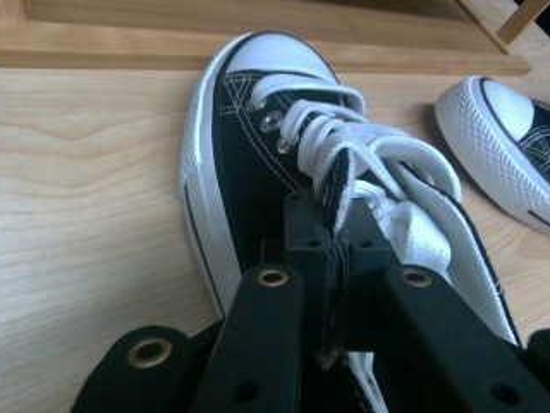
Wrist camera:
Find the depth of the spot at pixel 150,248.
148 millimetres
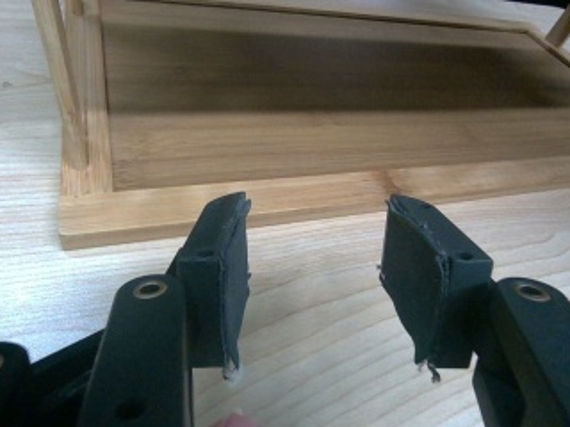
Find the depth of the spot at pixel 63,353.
65 millimetres
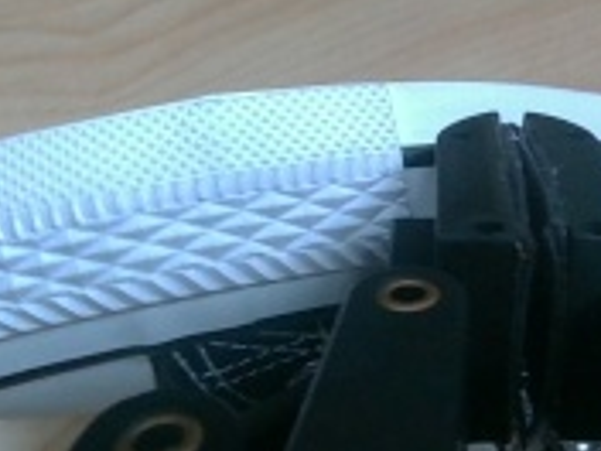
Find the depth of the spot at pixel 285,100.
113 millimetres
